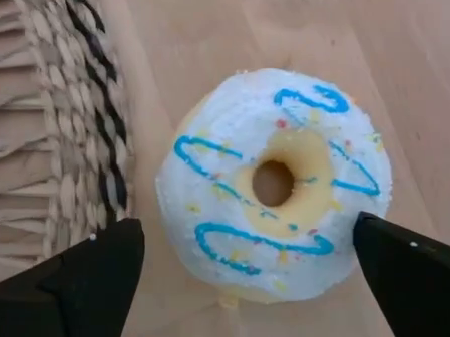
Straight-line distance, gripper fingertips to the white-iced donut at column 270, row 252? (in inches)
0.5 inches.
